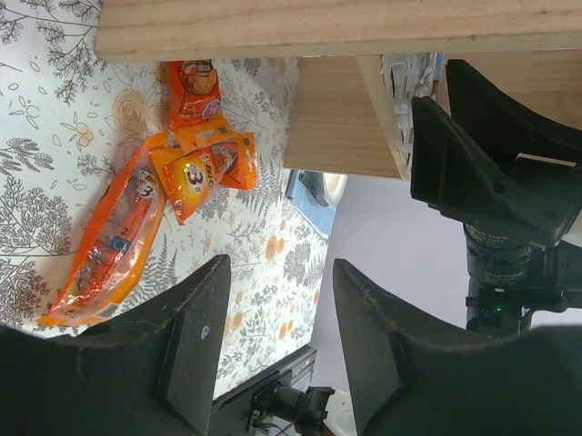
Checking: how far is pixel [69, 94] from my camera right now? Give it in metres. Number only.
0.259
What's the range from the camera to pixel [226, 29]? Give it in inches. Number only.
8.9
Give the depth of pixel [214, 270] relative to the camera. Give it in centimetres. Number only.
12.2
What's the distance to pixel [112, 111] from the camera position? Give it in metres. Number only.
0.295
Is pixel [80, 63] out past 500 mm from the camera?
No.
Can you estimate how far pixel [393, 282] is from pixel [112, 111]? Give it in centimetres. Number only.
81.8
